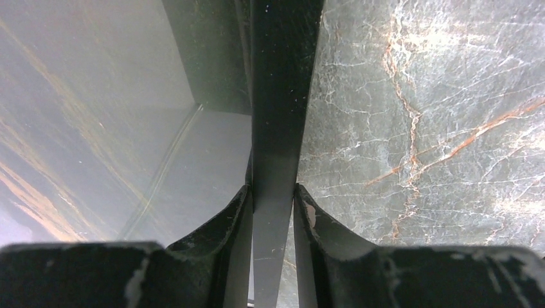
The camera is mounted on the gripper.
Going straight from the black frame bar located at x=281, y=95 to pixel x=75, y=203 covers 0.176 metres.
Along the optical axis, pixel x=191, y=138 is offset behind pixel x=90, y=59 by 0.029 metres.
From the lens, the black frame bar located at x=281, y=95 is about 0.102 metres away.
